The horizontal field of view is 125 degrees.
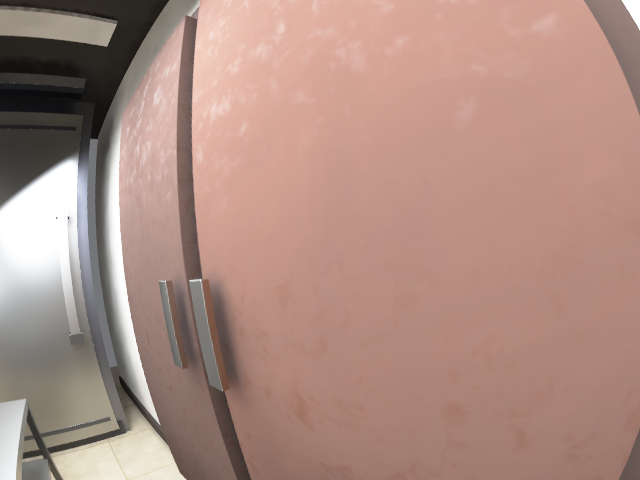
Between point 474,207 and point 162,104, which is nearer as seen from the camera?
point 474,207

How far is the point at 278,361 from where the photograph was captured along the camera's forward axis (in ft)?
1.637

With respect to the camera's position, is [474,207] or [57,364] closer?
[474,207]

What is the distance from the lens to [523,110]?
0.235m

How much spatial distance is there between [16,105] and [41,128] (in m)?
0.395

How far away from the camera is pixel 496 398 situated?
0.870ft

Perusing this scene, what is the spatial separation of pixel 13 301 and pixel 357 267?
2.492 m

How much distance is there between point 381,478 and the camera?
14.44 inches

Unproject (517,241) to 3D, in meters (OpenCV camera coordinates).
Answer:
(0.203, 0.002, 0.254)

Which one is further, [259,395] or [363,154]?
[259,395]

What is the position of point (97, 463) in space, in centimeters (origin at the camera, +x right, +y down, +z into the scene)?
(-164.8, 165.5, 126.6)

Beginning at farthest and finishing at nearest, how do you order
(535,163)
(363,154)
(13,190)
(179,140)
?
(13,190) → (179,140) → (363,154) → (535,163)

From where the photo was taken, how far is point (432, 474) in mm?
311

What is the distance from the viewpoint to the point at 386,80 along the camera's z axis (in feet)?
1.097

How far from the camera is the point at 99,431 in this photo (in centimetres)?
156.3

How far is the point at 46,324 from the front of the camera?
1.459 metres

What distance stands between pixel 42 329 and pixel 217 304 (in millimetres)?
2084

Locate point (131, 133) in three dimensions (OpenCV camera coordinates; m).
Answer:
(-0.863, -0.488, 1.092)

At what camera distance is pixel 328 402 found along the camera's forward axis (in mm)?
429

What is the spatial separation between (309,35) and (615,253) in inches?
20.52

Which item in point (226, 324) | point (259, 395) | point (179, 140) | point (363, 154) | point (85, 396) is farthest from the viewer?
point (85, 396)

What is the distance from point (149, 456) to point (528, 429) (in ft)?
7.929

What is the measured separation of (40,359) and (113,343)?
144.6cm
